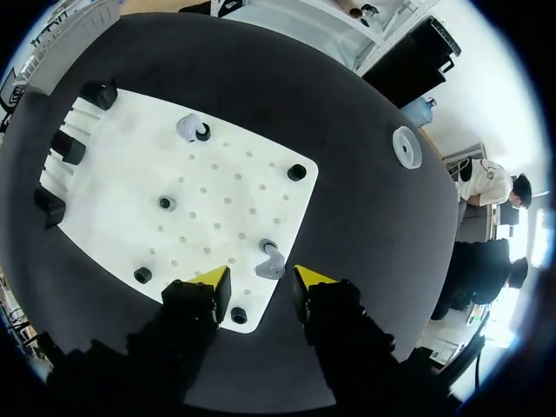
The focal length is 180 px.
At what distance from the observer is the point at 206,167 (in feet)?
0.435

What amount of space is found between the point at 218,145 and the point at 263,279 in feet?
0.362

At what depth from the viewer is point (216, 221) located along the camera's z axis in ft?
0.430

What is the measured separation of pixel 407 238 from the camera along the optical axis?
18.3 cm

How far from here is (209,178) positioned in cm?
13.3

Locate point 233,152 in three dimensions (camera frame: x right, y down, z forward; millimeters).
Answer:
(-27, -39, 138)

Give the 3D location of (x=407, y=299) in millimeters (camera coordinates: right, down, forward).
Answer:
(203, 140, 180)

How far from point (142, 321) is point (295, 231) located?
0.165 metres

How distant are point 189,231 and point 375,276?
0.630 ft

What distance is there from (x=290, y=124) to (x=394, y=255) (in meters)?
0.191

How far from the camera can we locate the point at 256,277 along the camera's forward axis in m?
0.133

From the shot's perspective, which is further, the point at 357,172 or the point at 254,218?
the point at 357,172

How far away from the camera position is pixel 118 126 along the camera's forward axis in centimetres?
11.6

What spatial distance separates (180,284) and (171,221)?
0.188 ft

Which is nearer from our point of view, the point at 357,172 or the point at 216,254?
the point at 216,254

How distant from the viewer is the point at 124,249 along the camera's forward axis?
4.39 inches

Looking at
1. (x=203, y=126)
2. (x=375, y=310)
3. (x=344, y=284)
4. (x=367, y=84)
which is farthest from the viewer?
(x=367, y=84)

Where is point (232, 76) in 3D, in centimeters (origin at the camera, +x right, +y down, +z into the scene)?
(-3.6, -13.0, 15.3)

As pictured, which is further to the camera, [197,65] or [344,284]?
[197,65]

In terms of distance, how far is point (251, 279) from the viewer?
0.132m

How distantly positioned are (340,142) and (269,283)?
0.493ft

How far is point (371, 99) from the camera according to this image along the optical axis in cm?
19.3

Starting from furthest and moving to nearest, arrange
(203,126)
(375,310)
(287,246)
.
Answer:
(375,310)
(287,246)
(203,126)
